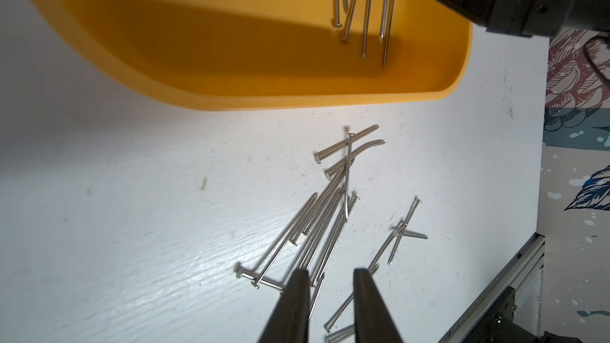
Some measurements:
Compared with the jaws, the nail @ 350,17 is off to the right.
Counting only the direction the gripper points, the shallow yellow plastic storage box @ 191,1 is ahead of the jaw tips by 3.7 inches.
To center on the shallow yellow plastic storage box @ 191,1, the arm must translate left.
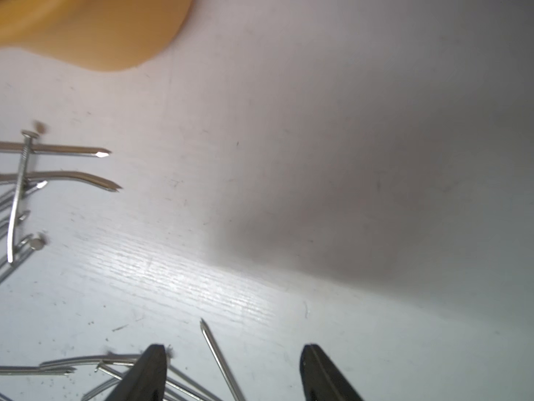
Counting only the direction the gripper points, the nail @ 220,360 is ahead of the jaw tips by 1.2 inches.
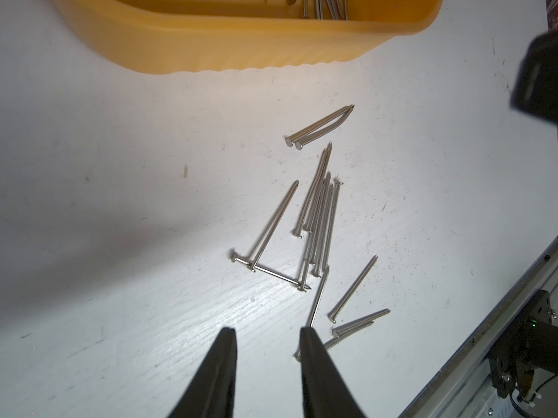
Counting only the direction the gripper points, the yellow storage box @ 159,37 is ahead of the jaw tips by 1.8 inches.
